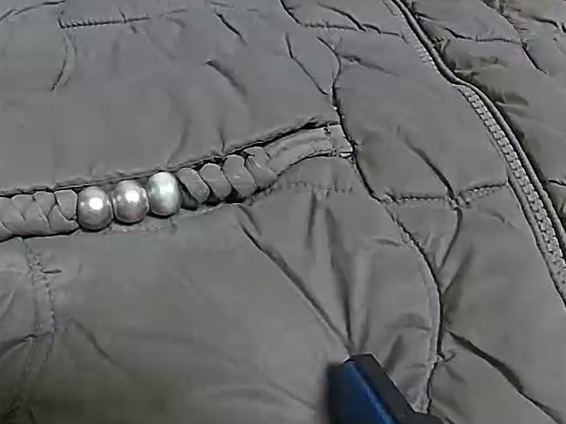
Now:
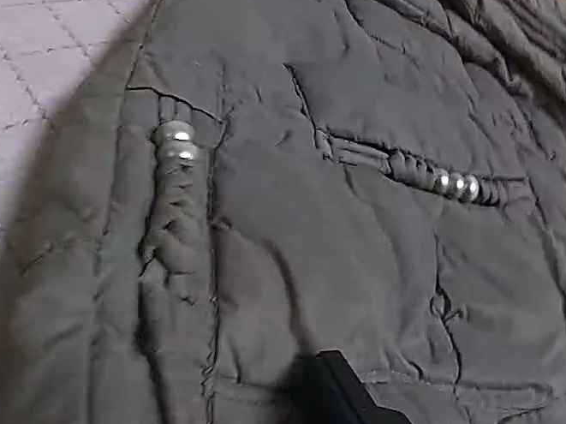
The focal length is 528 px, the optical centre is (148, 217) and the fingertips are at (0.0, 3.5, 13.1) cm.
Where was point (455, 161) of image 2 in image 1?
[132, 161]
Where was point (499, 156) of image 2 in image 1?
[249, 106]
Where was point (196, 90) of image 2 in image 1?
out of view
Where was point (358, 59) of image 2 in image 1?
out of view
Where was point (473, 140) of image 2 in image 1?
[197, 102]
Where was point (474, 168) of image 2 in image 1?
[180, 154]
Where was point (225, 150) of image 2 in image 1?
out of view
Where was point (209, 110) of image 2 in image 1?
out of view
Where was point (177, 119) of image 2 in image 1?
out of view
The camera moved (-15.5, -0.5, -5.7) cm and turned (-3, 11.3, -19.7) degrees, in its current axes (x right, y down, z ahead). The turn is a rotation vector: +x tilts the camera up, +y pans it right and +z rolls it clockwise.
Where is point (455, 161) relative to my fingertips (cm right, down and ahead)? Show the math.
Match in image 1: (132, 161)
Lens distortion: too large to triangulate
Depth by eye ≈ 19.3 cm
Right of the camera ≈ 12.8 cm
Down from the camera ≈ -2.4 cm
Offset = (right, down, depth) - fingertips = (12.8, -2.4, 19.3) - (0.0, 3.5, 13.1) = (12.8, -5.9, 6.2) cm
Between the fingers? no
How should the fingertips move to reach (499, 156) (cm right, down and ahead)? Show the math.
Match in image 1: (249, 106)
Lens distortion: too large to triangulate
Depth by eye ≈ 20.9 cm
Right of the camera ≈ 16.7 cm
Down from the camera ≈ -2.9 cm
Offset = (right, down, depth) - fingertips = (16.7, -2.9, 20.9) - (0.0, 3.5, 13.1) = (16.7, -6.4, 7.8) cm
Between the fingers? no
